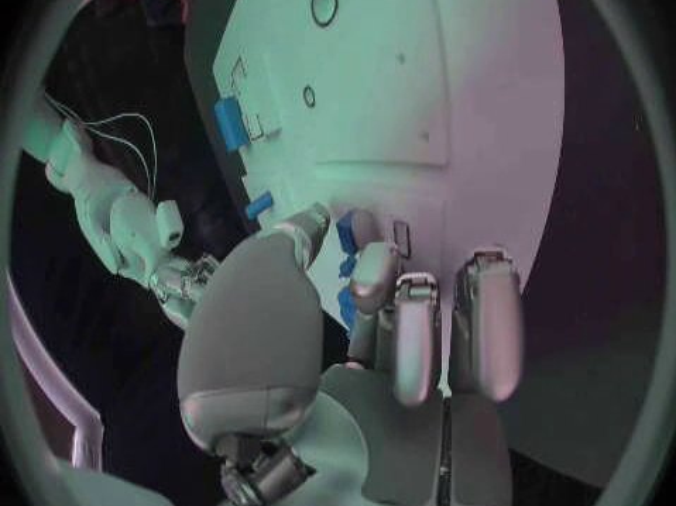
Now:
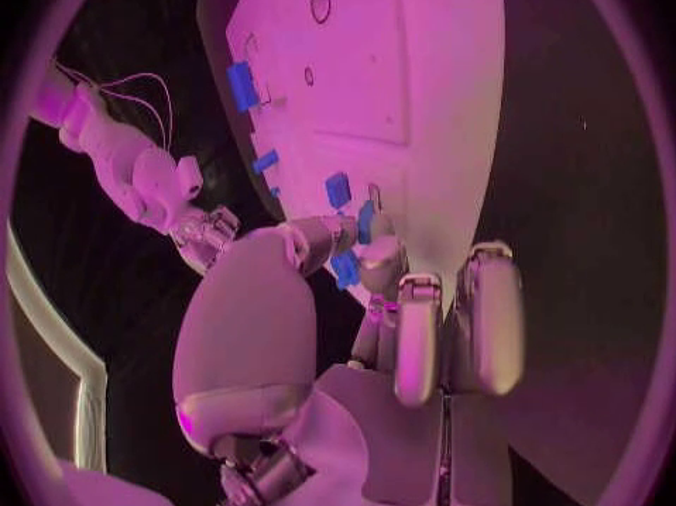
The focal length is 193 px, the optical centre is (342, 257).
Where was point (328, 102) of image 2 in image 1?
[335, 124]
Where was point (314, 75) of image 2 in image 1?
[315, 94]
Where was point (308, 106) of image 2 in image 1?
[309, 133]
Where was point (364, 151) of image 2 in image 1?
[387, 181]
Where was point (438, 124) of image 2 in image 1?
[490, 136]
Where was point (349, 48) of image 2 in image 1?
[364, 50]
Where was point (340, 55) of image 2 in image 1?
[352, 61]
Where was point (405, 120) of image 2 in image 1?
[446, 134]
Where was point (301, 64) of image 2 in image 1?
[299, 82]
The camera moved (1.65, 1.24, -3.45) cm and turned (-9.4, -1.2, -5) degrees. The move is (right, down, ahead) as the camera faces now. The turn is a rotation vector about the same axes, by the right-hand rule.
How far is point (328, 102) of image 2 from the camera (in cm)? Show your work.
In image 1: (335, 124)
Lens distortion: too large to triangulate
Estimated depth ~ 13.8 cm
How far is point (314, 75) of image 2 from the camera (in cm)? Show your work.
In image 1: (315, 94)
Lens distortion: too large to triangulate
Estimated depth ~ 13.2 cm
